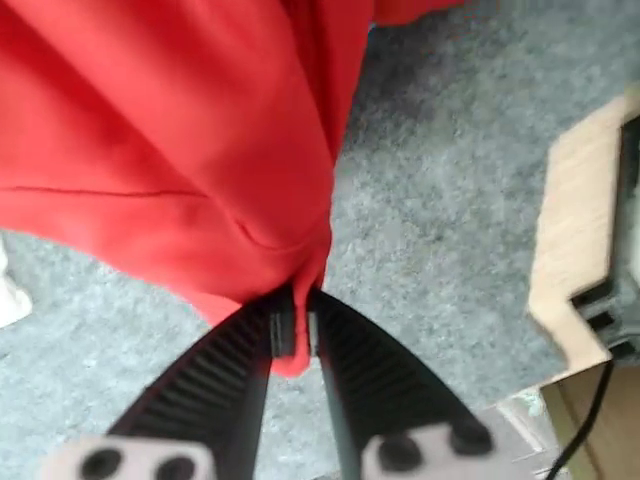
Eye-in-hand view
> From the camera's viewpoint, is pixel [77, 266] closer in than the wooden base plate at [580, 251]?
No.
